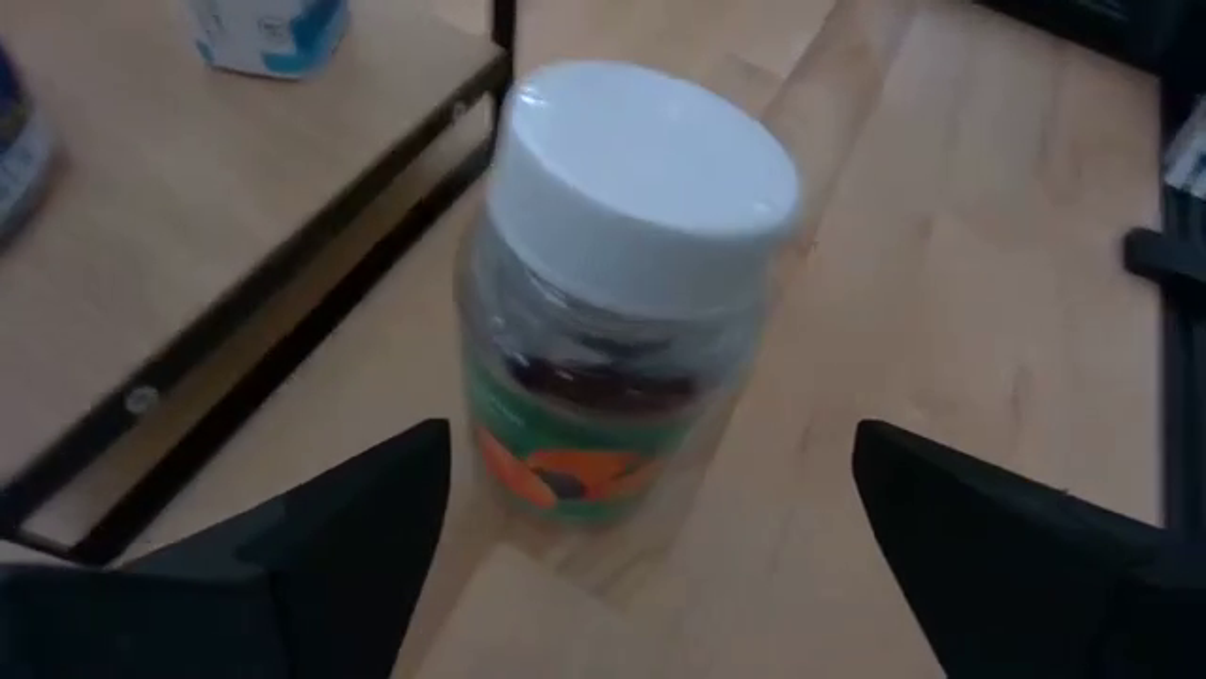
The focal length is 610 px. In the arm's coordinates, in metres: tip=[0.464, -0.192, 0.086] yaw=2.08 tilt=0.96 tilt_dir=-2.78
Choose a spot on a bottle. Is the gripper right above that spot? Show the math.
Bottle: pixel (622, 302)
Spot straight below the gripper: (585, 570)
Offset right in the picture ≈ -0.012 m, after correcting for the viewing angle (in raw pixels, the point is right of the landing spot)
Offset up in the picture ≈ 0.015 m
Picture right, in the arm's axes = (cos(yaw), sin(yaw)) = (cos(2.08), sin(2.08)) = (-0.487, 0.873)
Picture up, in the arm's axes = (-sin(yaw), cos(yaw)) = (-0.873, -0.487)
Move = offset right × picture right + offset up × picture up = -0.012 × (-0.487, 0.873) + 0.015 × (-0.873, -0.487) = (-0.007, -0.018) m
Target = tip + move = (0.464, -0.192) + (-0.007, -0.018) = (0.457, -0.210) m
Distance to move = √((-0.007)² + (-0.018)²) = 0.019 m
Lined up (within 0.02 m)? 0.019 < 0.02, so yes
